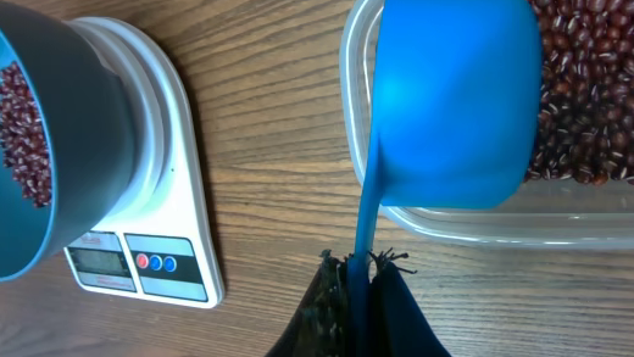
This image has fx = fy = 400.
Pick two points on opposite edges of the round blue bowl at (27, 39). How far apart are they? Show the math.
True span ≈ 12.9 cm
Edges: (59, 21), (59, 250)
Span in pixels = 250 - 21 = 229 px
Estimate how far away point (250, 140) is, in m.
0.276
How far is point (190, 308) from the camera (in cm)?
32.5
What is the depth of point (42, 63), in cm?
19.3
